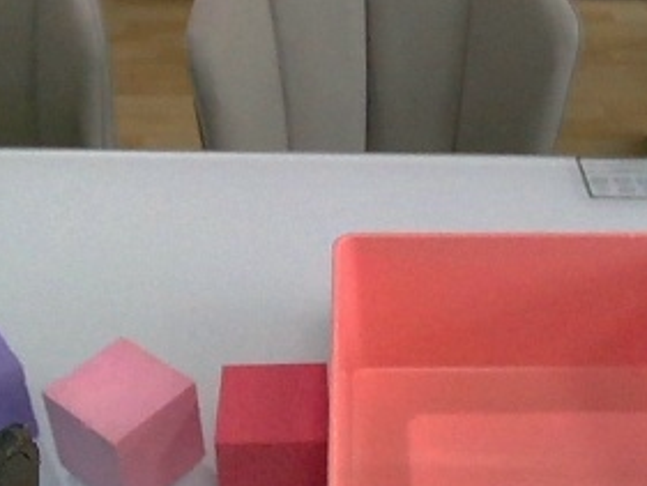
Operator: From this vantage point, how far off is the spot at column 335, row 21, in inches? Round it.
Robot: 44 inches.
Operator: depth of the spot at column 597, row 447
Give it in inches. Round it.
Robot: The spot at column 597, row 447 sits about 22 inches away.
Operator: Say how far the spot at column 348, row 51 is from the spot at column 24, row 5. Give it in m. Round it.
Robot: My estimate is 0.39 metres.
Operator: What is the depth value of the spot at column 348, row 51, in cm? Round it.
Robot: The depth is 115 centimetres.
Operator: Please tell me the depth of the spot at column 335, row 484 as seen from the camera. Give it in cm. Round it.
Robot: 41 centimetres or so.
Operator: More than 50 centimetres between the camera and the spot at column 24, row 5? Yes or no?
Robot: yes
